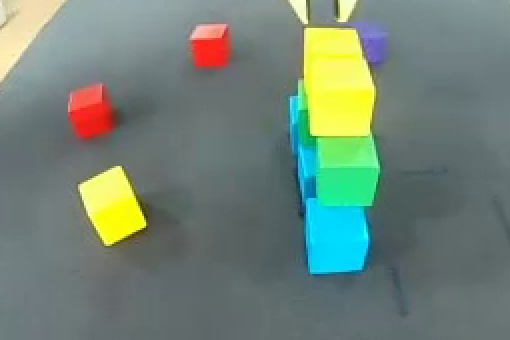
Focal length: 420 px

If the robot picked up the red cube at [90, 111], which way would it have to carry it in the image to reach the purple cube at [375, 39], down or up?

up

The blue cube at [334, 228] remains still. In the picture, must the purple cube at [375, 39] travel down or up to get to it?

down

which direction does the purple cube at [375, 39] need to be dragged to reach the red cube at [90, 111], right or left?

left

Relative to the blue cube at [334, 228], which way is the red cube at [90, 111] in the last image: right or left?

left

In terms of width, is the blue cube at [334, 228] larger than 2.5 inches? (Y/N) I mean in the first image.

N

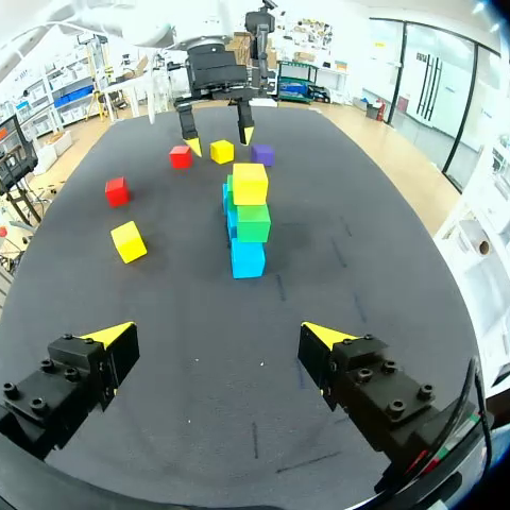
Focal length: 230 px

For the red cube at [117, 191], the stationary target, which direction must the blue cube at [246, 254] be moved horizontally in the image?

left

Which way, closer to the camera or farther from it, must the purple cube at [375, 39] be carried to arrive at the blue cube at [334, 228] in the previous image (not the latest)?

closer

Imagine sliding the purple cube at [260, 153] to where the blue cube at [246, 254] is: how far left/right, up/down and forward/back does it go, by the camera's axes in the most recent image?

1.4 inches left; 6.3 inches down; 5.1 inches back

